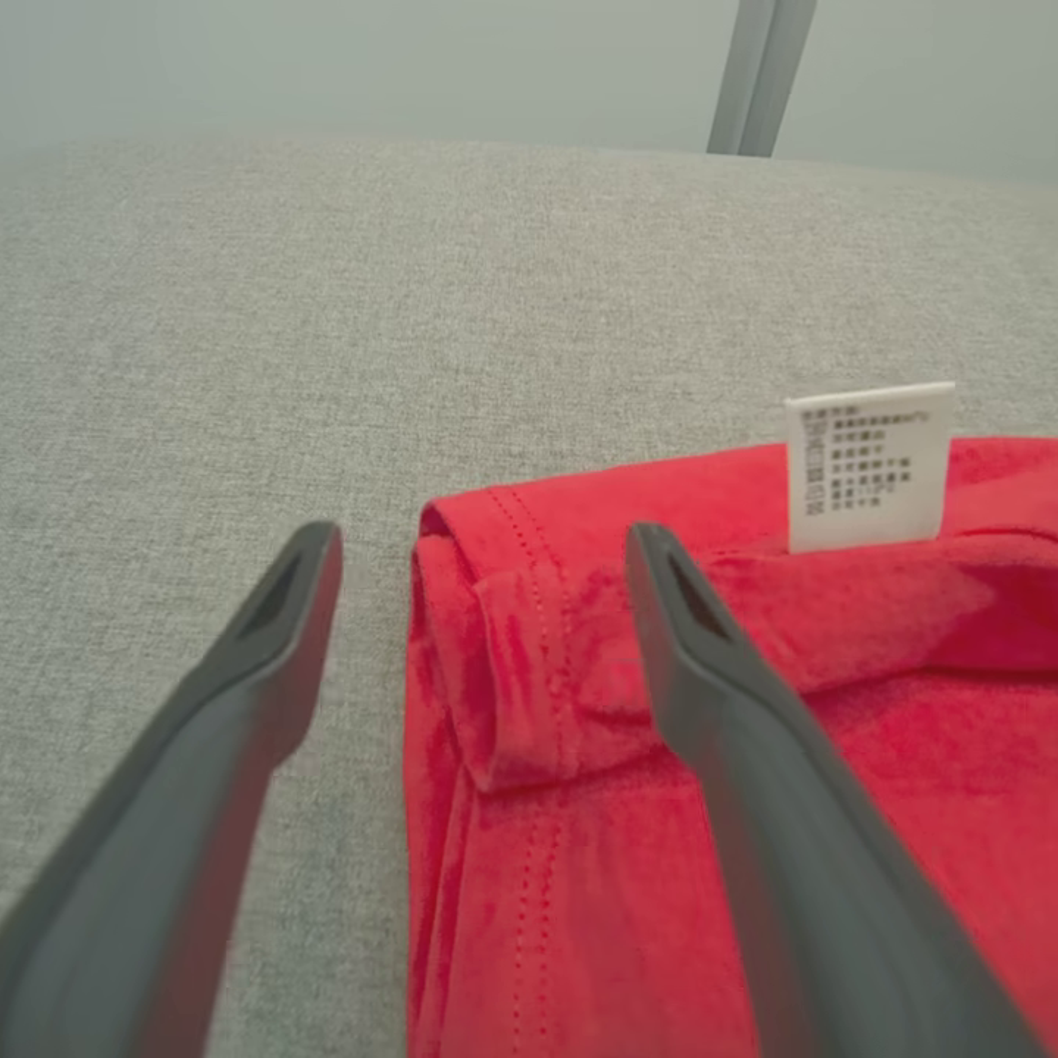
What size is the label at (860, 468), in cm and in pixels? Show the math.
Actual size ≈ 2.7 cm
Opposite edges: (789, 475), (948, 460)
Size in pixels = √((948 − 789)² + (475 − 460)²) = 160 px
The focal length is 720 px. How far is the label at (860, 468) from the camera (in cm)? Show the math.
Depth = focal length × actual size ÷ size in pixels = 720 × 2.7 ÷ 160 = 12.2 cm
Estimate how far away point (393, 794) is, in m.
0.144
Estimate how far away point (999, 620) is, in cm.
13.8
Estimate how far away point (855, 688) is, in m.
0.150
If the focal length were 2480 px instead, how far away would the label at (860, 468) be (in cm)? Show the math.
Depth = focal length × actual size ÷ size in pixels = 2480 × 2.7 ÷ 160 = 41.9 cm
